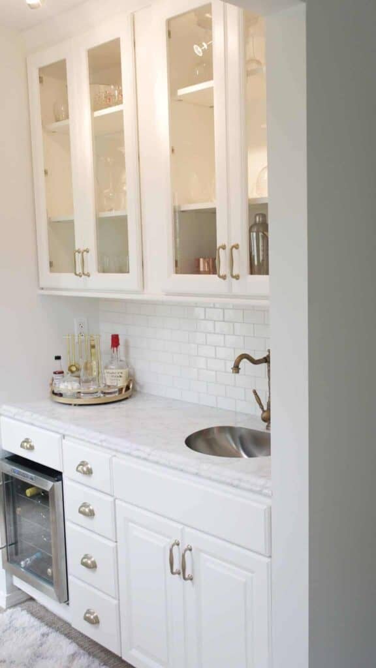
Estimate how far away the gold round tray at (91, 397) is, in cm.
285.4
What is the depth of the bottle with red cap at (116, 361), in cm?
297.5
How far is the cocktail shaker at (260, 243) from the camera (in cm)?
211.1
